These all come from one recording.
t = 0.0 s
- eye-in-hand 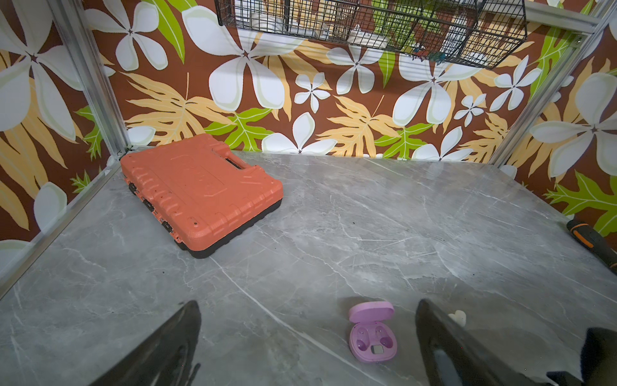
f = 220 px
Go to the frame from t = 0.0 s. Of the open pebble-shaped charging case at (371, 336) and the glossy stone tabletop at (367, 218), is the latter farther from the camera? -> yes
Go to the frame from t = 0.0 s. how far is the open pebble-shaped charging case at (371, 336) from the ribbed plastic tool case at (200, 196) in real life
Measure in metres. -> 0.318 m
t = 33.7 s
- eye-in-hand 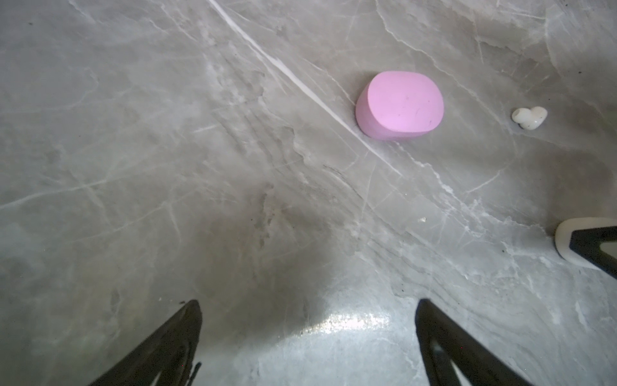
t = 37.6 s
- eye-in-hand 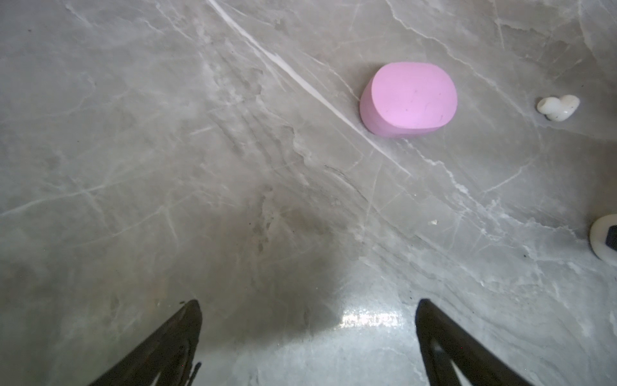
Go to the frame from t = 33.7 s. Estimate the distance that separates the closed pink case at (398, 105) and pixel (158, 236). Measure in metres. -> 0.166 m
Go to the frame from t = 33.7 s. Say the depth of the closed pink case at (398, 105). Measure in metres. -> 0.143 m
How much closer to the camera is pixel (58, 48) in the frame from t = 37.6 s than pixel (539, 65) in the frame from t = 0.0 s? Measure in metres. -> 0.496 m
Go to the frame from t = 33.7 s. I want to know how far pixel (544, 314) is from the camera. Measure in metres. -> 0.183 m
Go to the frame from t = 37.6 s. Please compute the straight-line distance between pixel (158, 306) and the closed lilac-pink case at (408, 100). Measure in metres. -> 0.183 m
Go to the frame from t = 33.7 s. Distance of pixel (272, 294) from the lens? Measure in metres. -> 0.135 m
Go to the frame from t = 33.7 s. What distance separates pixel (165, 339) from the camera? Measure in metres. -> 0.072 m
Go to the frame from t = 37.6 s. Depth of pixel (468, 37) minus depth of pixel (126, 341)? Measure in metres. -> 0.059 m
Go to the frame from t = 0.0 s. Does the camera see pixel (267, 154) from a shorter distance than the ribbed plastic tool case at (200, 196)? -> no
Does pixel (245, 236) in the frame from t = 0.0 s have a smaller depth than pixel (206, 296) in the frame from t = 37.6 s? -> no
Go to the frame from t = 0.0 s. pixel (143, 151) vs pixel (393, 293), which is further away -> pixel (143, 151)
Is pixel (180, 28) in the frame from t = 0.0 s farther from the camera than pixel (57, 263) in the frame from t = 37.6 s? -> yes
